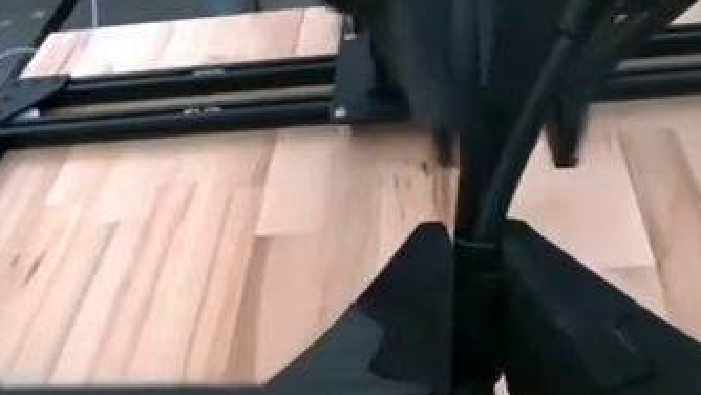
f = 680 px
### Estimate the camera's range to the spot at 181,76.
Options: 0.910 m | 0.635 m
0.635 m

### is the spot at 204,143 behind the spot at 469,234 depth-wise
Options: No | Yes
Yes

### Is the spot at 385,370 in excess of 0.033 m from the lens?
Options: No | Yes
Yes

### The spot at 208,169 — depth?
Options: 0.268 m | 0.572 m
0.572 m

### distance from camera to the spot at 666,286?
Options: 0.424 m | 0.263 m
0.424 m

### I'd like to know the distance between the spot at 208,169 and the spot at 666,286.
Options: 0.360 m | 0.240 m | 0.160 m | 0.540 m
0.360 m

